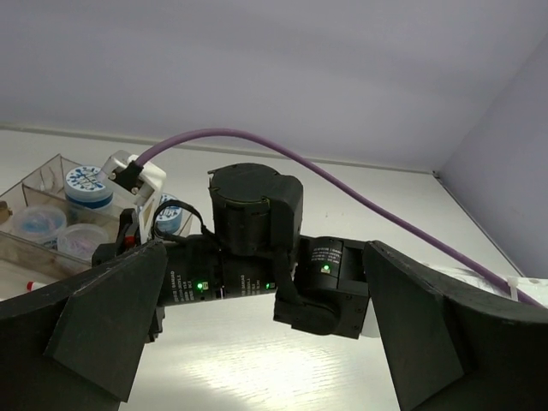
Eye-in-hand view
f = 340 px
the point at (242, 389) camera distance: 41 cm
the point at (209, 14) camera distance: 60 cm
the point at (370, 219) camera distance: 75 cm
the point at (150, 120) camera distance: 71 cm
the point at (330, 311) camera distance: 26 cm
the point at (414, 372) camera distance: 10 cm
